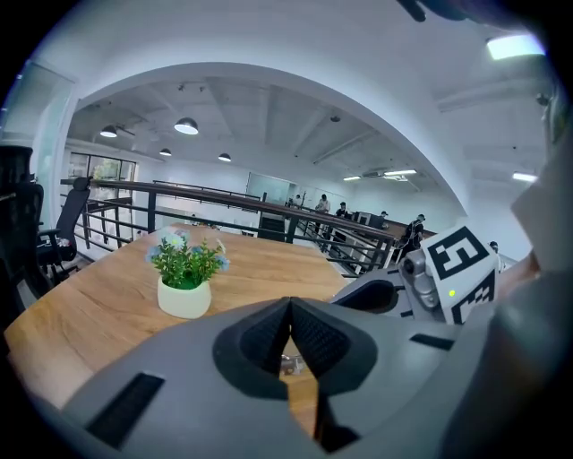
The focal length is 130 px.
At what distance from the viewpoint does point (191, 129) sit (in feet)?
6.604

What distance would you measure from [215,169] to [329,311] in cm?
609.6

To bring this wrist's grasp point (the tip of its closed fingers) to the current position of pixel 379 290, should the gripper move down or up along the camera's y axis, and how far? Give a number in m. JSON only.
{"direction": "down", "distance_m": 0.024}

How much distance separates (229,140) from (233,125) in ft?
2.854

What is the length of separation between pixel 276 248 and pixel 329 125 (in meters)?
3.740

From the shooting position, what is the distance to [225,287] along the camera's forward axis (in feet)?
1.211

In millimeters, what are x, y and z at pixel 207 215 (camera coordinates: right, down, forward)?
(-3252, -564, 5054)

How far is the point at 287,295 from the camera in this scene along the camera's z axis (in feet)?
1.321

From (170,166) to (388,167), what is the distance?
834.9cm

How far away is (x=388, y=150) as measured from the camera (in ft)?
9.535

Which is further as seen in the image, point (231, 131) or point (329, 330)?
point (231, 131)

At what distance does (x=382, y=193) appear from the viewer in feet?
14.457

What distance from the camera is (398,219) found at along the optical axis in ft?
12.659

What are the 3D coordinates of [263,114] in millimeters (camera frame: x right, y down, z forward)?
(-627, -3137, 2996)

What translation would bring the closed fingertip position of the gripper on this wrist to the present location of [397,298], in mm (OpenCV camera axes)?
(113, 22, 2)

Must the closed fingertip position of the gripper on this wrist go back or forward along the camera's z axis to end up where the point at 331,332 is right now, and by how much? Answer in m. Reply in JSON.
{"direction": "back", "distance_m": 0.051}

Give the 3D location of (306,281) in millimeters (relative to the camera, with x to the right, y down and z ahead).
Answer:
(78, 205, 503)

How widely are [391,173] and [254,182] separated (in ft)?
15.999

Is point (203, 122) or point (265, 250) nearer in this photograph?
point (265, 250)

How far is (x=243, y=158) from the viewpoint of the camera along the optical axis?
481.1 centimetres

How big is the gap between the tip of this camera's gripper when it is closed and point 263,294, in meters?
0.319

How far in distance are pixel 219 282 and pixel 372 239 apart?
2.300 metres

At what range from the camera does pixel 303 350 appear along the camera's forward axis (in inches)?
3.09

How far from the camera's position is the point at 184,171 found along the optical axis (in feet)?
15.081

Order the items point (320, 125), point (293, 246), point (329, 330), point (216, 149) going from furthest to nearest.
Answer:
point (216, 149) > point (320, 125) > point (293, 246) > point (329, 330)

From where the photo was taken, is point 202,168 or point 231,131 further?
point 202,168

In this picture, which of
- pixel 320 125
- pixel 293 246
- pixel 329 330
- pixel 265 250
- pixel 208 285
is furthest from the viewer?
pixel 320 125
